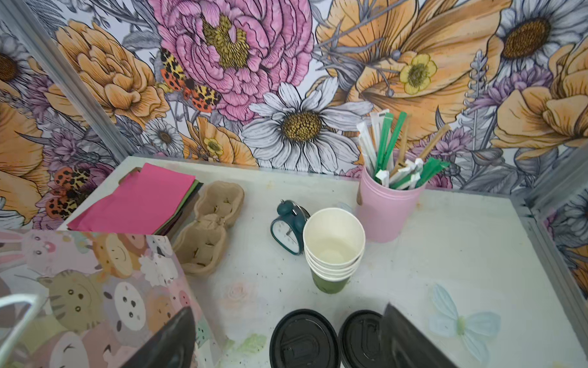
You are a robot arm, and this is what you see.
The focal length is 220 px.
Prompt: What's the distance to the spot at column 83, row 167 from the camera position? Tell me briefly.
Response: Its depth is about 25.5 inches.

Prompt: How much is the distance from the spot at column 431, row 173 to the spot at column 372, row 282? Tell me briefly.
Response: Roughly 8.6 inches.

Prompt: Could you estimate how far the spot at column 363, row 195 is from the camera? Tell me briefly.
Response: Roughly 16.6 inches.

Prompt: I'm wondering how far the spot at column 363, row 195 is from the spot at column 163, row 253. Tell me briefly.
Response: It comes to 13.9 inches.

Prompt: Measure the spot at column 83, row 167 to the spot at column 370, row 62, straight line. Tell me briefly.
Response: Around 32.9 inches.

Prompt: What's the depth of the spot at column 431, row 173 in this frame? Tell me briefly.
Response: Depth: 12.6 inches.

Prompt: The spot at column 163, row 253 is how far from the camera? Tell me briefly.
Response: Around 12.5 inches.

